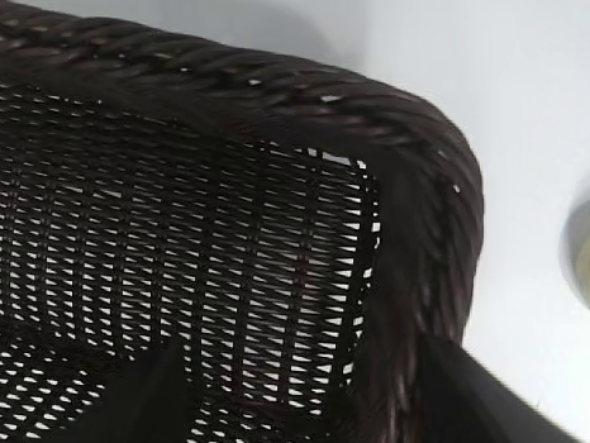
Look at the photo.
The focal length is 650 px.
Prompt: Tell me the distance from the viewpoint to the spot at (307, 411).
A. 13.4 centimetres B. 32.5 centimetres C. 20.9 centimetres D. 8.6 centimetres
Response: B.

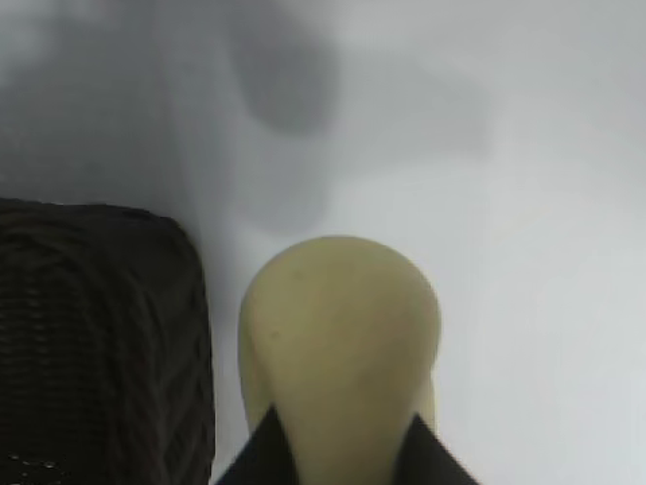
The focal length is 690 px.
Prompt: Tell me the distance from the viewpoint to the spot at (506, 267).
A. 26.1 centimetres B. 41.4 centimetres C. 16.5 centimetres D. 65.7 centimetres
Response: A.

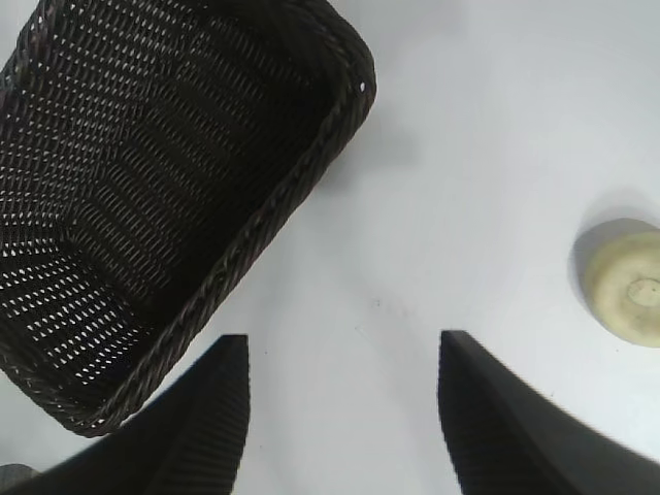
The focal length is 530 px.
Prompt: Tell me the distance from the viewpoint to the spot at (418, 37).
A. 15.3 centimetres B. 33.2 centimetres
Response: B.

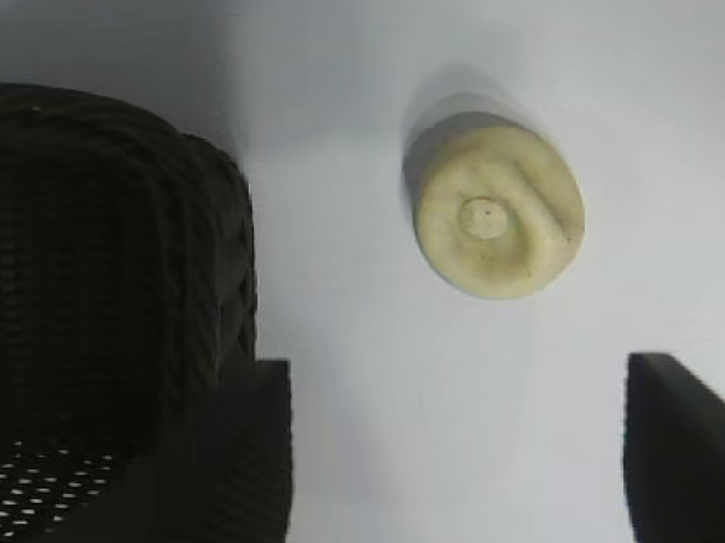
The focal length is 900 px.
Prompt: Tell me the distance from the viewpoint to the spot at (456, 177).
A. 59.3 centimetres B. 29.3 centimetres
Response: B.

